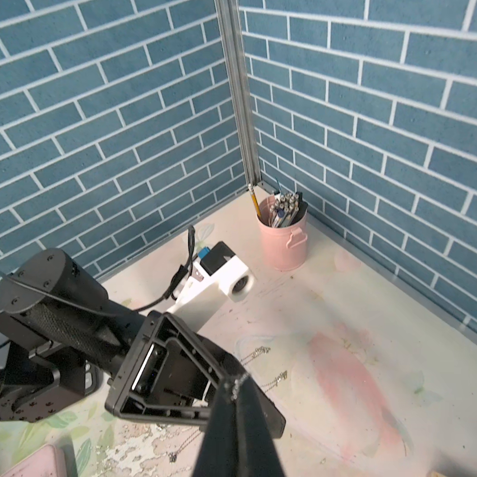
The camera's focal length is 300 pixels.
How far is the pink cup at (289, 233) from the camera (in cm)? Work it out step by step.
True size: about 8.5 cm
Edge pixels: (260, 233), (306, 233)
Size in pixels = 306 - 260 = 46 px
Depth = focal length * true size / size in pixels = 300 * 8.5 / 46 = 55.4 cm
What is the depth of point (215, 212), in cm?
77.3
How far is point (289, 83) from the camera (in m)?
0.58
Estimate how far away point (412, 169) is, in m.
0.45
